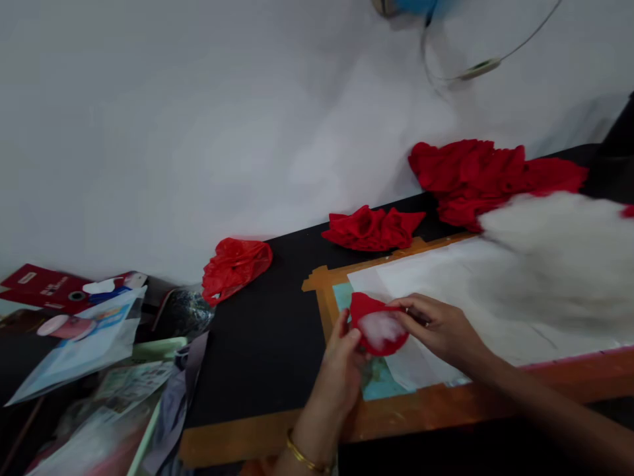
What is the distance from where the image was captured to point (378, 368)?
1.092 feet

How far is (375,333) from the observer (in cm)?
28.9

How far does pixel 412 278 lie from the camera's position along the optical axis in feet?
1.390

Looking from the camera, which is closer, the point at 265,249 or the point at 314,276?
the point at 314,276

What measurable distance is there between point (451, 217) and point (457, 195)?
0.081 metres

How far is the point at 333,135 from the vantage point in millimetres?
477

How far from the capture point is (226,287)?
0.588 m

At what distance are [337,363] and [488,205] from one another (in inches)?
18.42

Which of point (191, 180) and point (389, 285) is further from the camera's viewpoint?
point (191, 180)

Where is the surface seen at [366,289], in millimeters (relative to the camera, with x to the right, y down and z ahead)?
(107, 148, 449)

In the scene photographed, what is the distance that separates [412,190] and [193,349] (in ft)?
2.542

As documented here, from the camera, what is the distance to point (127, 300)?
706 millimetres

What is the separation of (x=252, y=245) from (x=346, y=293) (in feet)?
1.132

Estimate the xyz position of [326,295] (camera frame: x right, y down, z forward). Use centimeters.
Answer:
(2.1, 17.5, 47.4)

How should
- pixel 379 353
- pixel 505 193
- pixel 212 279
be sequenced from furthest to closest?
pixel 212 279
pixel 505 193
pixel 379 353

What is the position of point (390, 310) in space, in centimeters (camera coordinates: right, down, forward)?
(10.3, 13.5, 28.8)

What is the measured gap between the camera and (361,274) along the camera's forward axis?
0.486 m

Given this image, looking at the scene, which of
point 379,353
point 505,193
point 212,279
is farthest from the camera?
point 212,279

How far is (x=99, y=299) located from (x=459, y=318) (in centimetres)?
105.3

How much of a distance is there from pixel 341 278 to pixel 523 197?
16.76 inches

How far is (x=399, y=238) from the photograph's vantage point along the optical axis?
19.19 inches

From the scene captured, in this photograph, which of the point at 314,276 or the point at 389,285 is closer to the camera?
the point at 389,285

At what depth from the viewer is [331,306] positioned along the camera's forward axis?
446 mm
